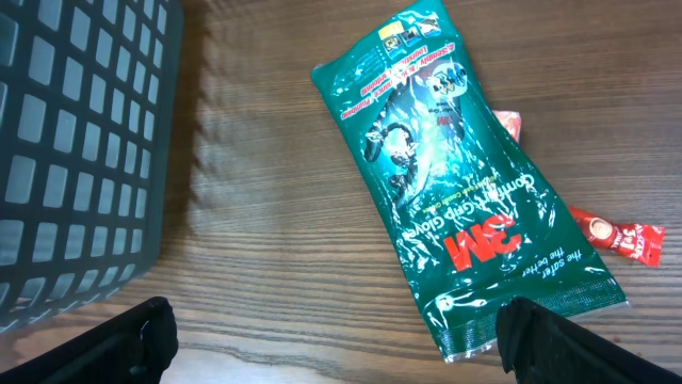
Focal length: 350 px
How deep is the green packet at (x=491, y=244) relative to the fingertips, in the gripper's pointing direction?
About 6.1 in, forward only.
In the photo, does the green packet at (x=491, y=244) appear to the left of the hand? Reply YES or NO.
NO
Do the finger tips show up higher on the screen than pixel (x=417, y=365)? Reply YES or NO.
YES.
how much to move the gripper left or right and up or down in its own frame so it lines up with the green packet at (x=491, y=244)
The gripper should go 4.7 in right and 3.3 in down.
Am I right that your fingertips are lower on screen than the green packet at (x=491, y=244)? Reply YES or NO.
YES.
